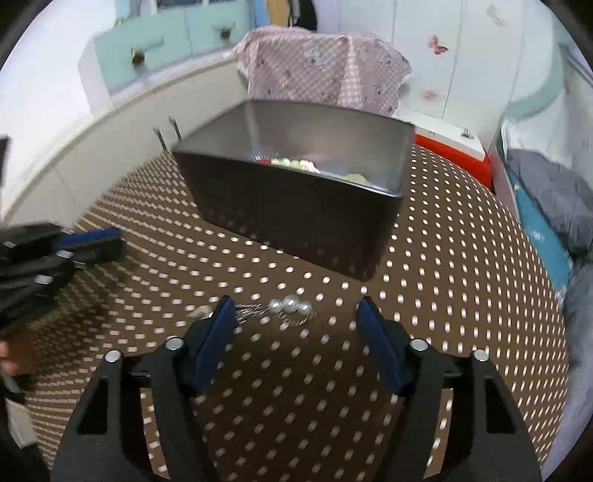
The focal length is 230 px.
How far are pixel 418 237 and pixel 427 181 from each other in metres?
0.077

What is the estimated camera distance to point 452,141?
89.9 centimetres

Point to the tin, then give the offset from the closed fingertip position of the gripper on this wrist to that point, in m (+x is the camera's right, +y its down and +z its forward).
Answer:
(296, 215), offset (-0.001, -0.050, -0.012)

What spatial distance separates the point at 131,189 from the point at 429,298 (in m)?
0.311

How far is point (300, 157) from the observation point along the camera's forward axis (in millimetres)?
199

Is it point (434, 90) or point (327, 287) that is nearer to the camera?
point (327, 287)

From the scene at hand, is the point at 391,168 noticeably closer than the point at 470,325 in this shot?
No

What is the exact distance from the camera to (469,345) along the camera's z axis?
99 millimetres

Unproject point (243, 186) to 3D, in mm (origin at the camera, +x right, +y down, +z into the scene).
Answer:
(-28, -30, 120)

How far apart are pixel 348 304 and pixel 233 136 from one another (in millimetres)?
153

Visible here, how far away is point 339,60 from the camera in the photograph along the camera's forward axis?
0.588 m

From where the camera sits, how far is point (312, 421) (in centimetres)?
8.7

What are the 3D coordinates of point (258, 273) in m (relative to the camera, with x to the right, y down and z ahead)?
(-0.024, 0.020, 0.142)

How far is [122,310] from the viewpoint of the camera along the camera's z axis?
12.6cm

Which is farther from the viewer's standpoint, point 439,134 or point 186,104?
point 439,134

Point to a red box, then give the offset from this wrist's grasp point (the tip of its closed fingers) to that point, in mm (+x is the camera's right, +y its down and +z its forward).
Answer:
(452, 148), offset (810, -520, 780)

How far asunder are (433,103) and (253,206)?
1.497m

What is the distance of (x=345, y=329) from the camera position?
11.7 cm

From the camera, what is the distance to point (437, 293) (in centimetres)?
12.5
